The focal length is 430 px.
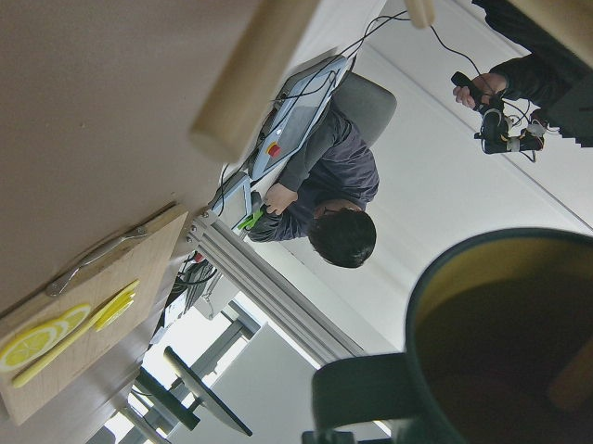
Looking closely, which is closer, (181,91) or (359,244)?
(181,91)

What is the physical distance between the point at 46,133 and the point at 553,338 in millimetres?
285

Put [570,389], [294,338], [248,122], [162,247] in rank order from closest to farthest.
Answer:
[248,122] < [570,389] < [162,247] < [294,338]

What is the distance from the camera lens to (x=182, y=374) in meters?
1.20

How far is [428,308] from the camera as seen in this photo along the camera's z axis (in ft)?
0.47

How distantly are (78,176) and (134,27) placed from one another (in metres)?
0.12

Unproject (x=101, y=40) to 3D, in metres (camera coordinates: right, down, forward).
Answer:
(-0.111, -0.103, 0.245)

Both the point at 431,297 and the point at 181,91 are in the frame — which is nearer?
the point at 431,297

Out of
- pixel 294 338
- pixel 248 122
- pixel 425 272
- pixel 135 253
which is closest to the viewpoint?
pixel 248 122

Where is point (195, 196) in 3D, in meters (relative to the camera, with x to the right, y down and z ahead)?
(-0.132, -0.033, 0.562)

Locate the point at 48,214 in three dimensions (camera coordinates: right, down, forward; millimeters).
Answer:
(-187, -6, 326)

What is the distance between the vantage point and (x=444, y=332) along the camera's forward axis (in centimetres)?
15.8

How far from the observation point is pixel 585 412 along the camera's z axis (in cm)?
15.0

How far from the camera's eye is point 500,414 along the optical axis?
16.6 centimetres

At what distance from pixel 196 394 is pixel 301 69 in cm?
94.7

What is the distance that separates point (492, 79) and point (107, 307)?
1166mm

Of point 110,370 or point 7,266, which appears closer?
point 7,266

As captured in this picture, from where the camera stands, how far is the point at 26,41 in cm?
20.6

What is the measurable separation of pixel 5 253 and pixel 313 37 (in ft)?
2.06

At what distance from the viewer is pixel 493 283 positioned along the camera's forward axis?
0.486 ft

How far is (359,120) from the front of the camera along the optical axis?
1.62m

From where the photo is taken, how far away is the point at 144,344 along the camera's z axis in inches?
40.28

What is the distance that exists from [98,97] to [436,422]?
10.64 inches
